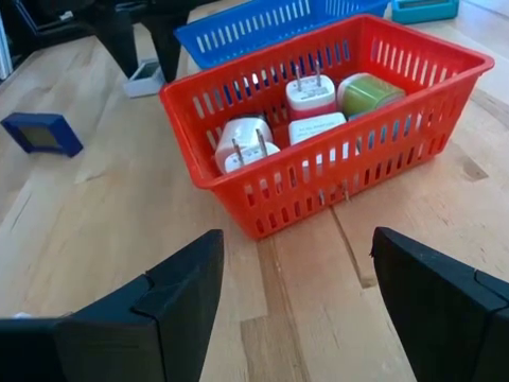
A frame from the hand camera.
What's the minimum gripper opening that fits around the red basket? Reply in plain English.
Roughly 6.0 inches.
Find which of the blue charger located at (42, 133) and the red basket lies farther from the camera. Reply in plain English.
The blue charger is the more distant one.
